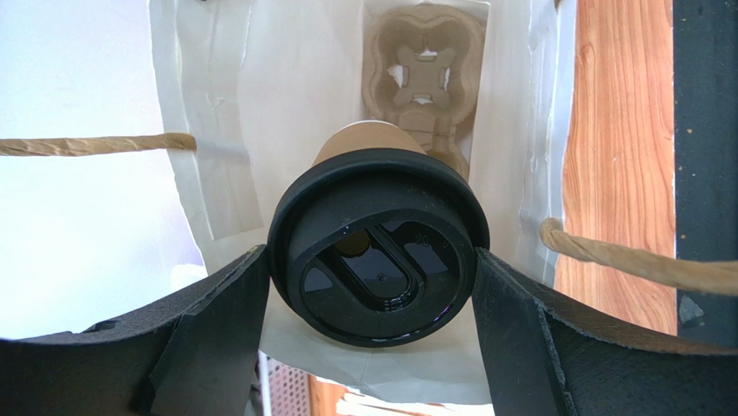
Question: So how far away from us is the spot at pixel 378,236 in this picture in metres?
Answer: 0.124 m

Question: depth of the spot at pixel 682,246
In metres, please.
Answer: 0.283 m

Question: Is the distance from the camera to the spot at pixel 572,351 smaller than the distance from the camera to the spot at pixel 119,206? Return a boolean.
Answer: True

Question: How far off is the spot at pixel 378,320 from whoever took this picture in metres?
Answer: 0.140 m

Question: How far is the spot at pixel 55,199 from me, looking through this camera in metres?
Answer: 0.540 m

